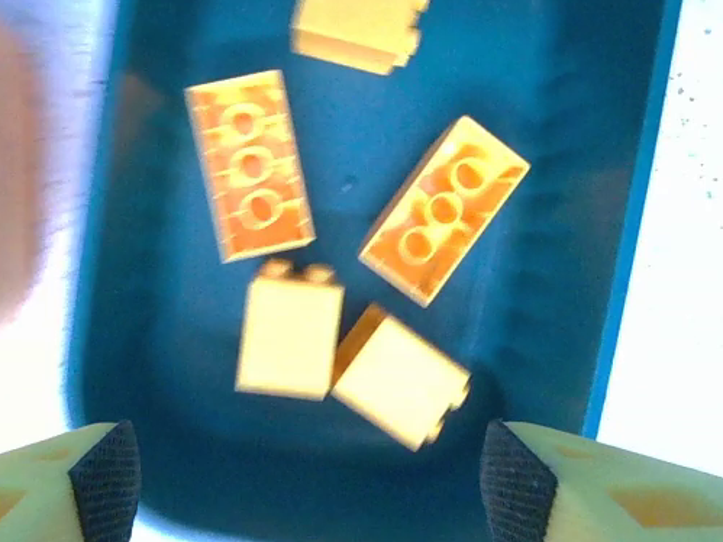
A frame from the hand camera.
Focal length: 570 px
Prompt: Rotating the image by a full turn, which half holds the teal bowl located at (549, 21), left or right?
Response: Right.

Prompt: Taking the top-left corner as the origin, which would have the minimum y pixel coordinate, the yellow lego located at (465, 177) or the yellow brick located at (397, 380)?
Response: The yellow lego.

